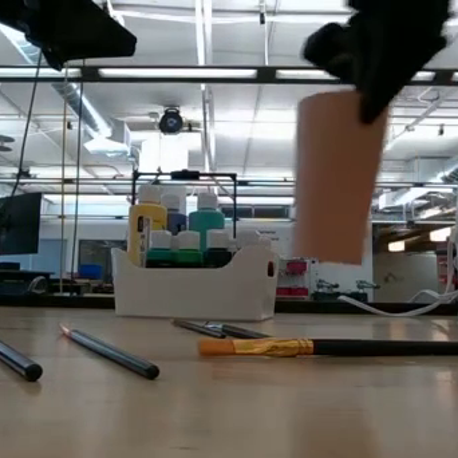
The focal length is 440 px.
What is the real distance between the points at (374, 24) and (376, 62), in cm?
2.7
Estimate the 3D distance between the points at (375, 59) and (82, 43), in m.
0.296
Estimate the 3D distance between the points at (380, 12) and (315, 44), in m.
0.087
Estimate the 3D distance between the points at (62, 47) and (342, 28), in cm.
27.8
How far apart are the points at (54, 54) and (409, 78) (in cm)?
39.5
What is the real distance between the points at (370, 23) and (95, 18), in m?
0.253
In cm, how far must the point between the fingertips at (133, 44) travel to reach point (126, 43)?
1.9
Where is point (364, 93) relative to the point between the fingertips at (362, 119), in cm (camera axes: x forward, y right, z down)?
-0.7, 0.0, -1.8
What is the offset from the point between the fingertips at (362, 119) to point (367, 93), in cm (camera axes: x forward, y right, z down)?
-1.0, 0.1, -1.7
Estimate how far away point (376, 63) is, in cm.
32.0
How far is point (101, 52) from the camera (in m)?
0.456
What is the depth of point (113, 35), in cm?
42.6
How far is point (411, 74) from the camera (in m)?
0.327
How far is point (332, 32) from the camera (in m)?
0.390
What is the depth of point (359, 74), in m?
0.339
